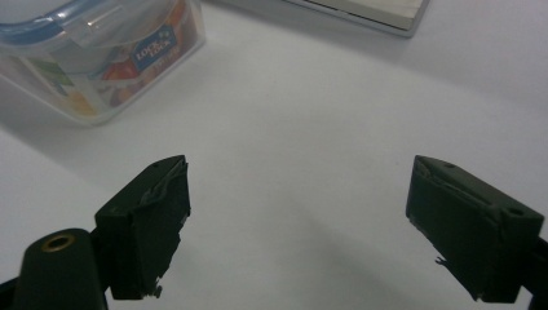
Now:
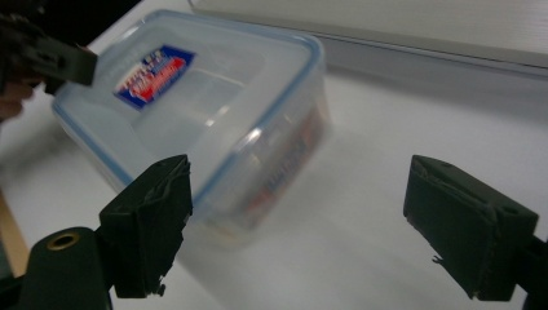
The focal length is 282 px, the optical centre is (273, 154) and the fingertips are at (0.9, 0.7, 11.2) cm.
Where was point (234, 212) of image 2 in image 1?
[93, 78]
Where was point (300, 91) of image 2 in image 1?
out of view
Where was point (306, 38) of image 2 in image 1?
out of view
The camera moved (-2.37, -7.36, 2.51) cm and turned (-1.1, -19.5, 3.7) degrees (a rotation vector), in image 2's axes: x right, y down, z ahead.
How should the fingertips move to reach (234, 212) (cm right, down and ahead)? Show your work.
In image 1: (93, 78)
Lens distortion: small
Corrected for the turn = (93, 78) rotated by (1.1, 19.5, -3.7) degrees = (203, 90)
Parallax in y = 90 - 212 = -122 px
Pixels from centre = 90 - 154 = -64 px
Depth = (focal length × move down - pixels from centre × move ahead) / parallax = (282 × (-7.36) - (-64) × 2.51) / (-122) = (-2075.52 - (-160.64)) / (-122) = -1914.88 / (-122) = 15.7 cm
Right of the camera = (x - centre x) × depth / focal length = (234 - 273) × 15.7 / 282 = -2.2 cm
Down from the camera = (y - centre y) × depth / focal length = (212 - 154) × 15.7 / 282 = 3.2 cm
Offset = (right, down, depth) - fingertips = (-2.2, 3.2, 15.7) - (0.9, 0.7, 11.2) = (-3.1, 2.5, 4.5) cm
Between the fingers? no
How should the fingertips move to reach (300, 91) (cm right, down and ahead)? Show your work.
In image 1: out of view, so can't triangulate
Depth ≈ 13.9 cm
Right of the camera = (x - centre x) × depth / focal length = (300 - 273) × 13.9 / 282 = 1.3 cm
Down from the camera = (y - centre y) × depth / focal length = (91 - 154) × 13.9 / 282 = -3.1 cm
Offset = (right, down, depth) - fingertips = (1.3, -3.1, 13.9) - (0.9, 0.7, 11.2) = (0.4, -3.8, 2.7) cm
Between the fingers? no
